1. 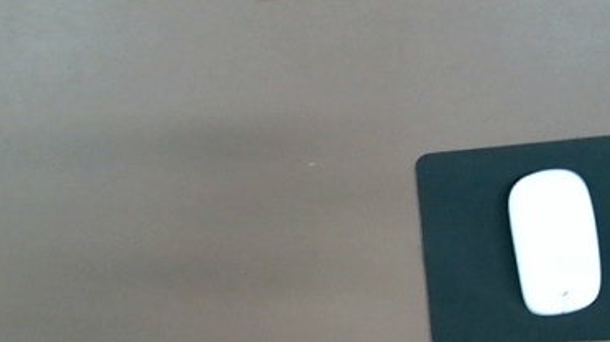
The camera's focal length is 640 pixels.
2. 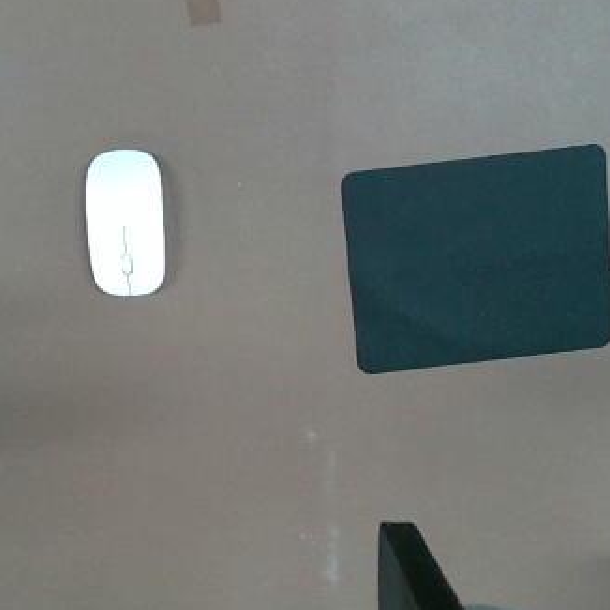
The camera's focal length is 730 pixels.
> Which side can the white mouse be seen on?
left
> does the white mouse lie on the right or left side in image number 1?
right
